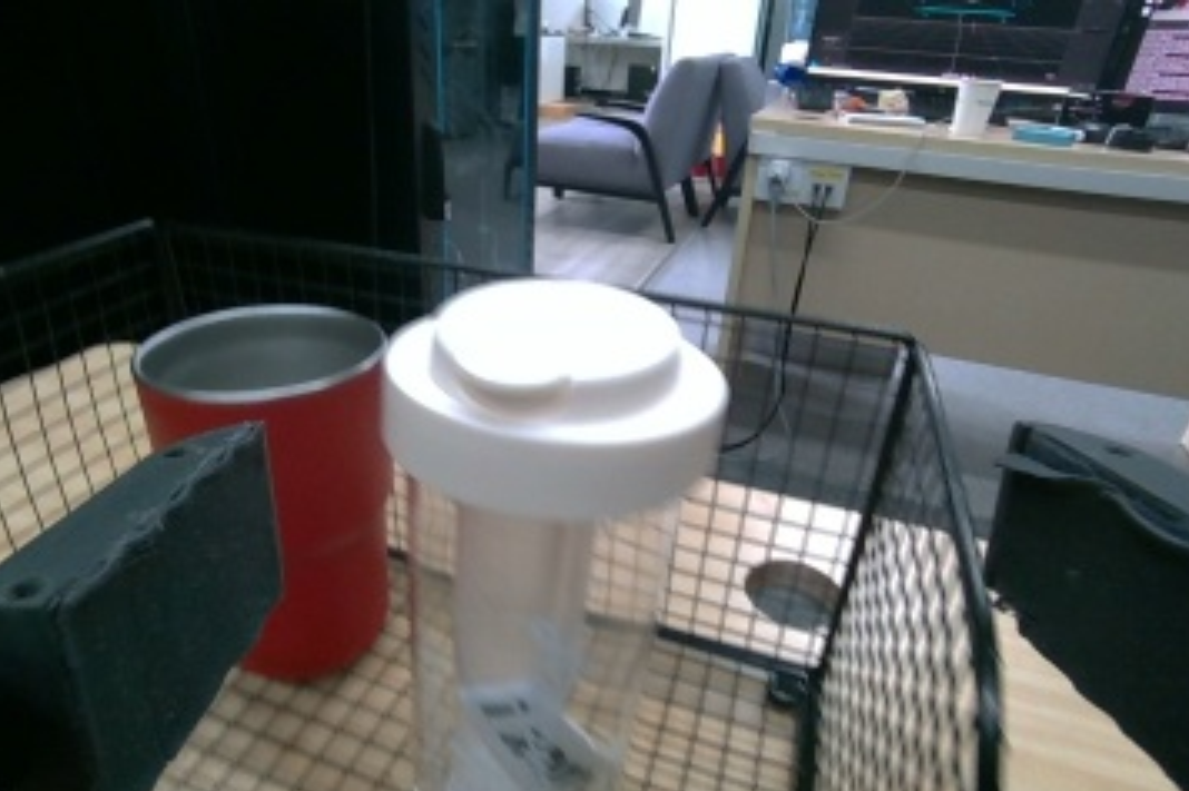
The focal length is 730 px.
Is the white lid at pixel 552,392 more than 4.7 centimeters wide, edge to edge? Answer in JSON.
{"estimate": true}
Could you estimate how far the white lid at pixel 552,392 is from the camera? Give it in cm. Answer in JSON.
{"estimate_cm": 15.0}
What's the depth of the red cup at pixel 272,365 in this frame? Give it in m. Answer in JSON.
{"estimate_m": 0.296}
